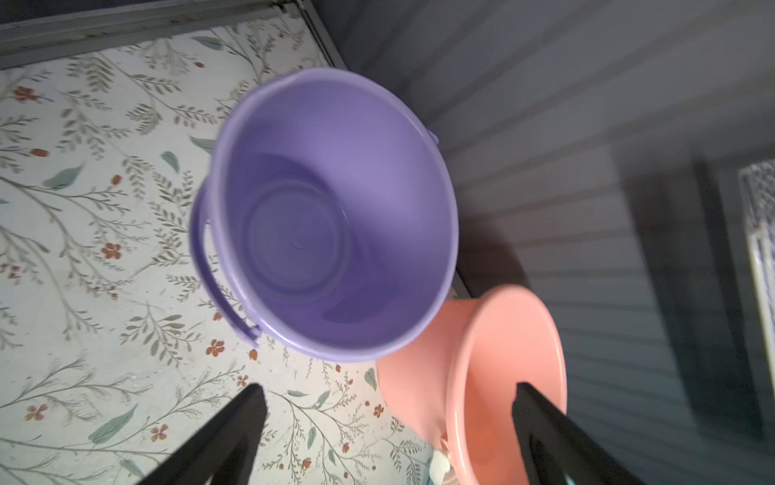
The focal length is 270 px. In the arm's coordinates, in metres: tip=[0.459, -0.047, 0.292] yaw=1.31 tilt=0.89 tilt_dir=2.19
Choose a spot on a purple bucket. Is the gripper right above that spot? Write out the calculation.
Purple bucket: at (327, 197)
Spot straight below the gripper: (295, 351)
Offset right in the image ~ 0.095 m
Offset up in the image ~ 0.156 m
Image right, in the arm's axes = (cos(yaw), sin(yaw)) = (cos(1.31), sin(1.31)) = (0.258, 0.966)
Image up, in the arm's axes = (-sin(yaw), cos(yaw)) = (-0.966, 0.258)
Move = offset right * image right + offset up * image up = 0.095 * (0.258, 0.966) + 0.156 * (-0.966, 0.258) = (-0.126, 0.132) m
Goal = tip + move = (0.459, -0.047) + (-0.126, 0.132) = (0.333, 0.085) m
Distance to move = sqrt((-0.126)**2 + 0.132**2) = 0.182 m
Lined up (within 0.02 m)? 0.182 >= 0.02, so no
